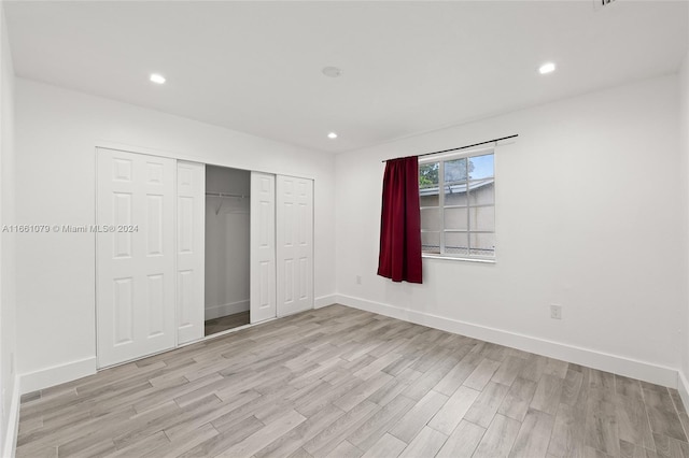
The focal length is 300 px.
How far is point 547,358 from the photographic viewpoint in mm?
2906

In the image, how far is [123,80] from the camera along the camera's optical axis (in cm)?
244

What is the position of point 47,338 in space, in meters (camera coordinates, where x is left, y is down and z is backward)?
(2.46, 0.91, -2.46)

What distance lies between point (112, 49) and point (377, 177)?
3199 millimetres

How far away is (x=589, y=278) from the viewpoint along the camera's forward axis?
2.75 metres

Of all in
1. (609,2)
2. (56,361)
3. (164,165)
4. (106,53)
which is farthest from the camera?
(164,165)

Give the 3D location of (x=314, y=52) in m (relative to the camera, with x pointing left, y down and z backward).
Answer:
(0.21, -1.24, -2.08)

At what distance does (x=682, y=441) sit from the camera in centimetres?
180

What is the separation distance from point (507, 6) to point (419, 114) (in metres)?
1.58

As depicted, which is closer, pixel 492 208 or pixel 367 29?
pixel 367 29

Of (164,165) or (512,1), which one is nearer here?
(512,1)

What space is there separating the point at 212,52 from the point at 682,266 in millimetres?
3903

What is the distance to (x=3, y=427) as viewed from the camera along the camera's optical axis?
5.07 feet

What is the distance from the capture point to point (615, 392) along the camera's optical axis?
7.60ft

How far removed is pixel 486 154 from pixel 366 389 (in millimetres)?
2829

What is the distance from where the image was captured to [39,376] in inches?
94.3

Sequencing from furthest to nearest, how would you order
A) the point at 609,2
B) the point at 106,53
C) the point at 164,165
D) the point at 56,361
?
the point at 164,165 > the point at 56,361 > the point at 106,53 > the point at 609,2

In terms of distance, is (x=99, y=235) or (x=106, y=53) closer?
(x=106, y=53)

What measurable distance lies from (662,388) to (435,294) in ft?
6.69

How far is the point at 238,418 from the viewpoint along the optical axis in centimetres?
203

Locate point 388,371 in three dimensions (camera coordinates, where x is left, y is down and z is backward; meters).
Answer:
(-0.40, 1.30, -2.69)

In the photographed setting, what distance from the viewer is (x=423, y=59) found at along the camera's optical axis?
2174 mm

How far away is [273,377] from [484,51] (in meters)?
3.04
